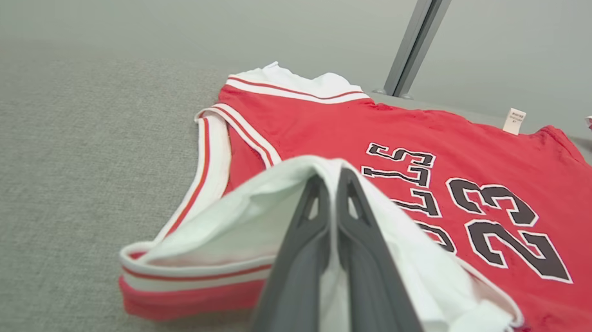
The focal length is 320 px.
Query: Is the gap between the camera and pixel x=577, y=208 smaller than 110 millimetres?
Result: no
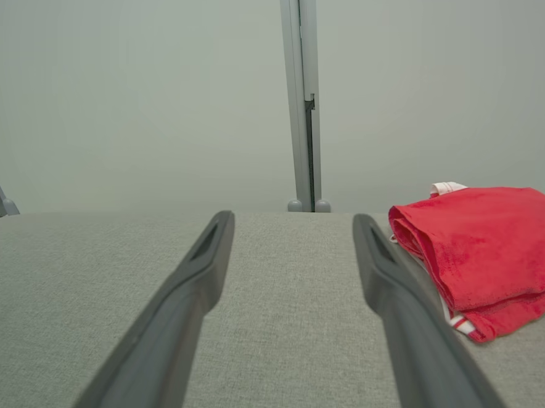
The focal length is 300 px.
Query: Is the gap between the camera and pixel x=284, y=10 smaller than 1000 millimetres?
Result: yes
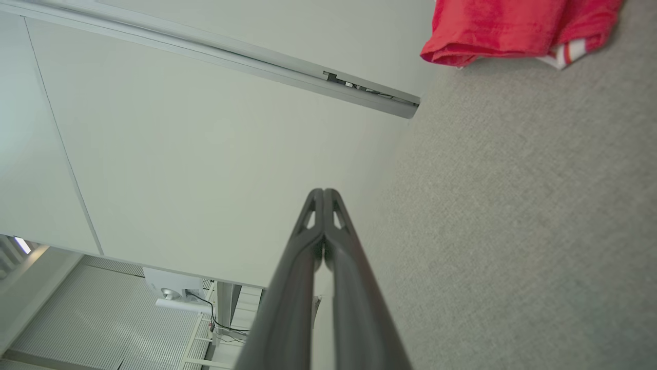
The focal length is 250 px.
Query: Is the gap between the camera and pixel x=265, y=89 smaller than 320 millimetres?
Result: no
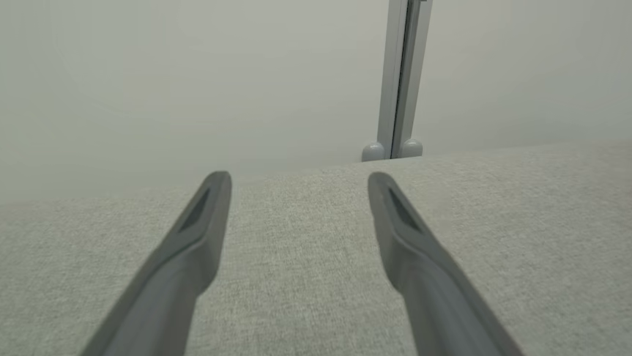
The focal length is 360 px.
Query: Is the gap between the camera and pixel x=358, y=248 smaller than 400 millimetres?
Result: yes
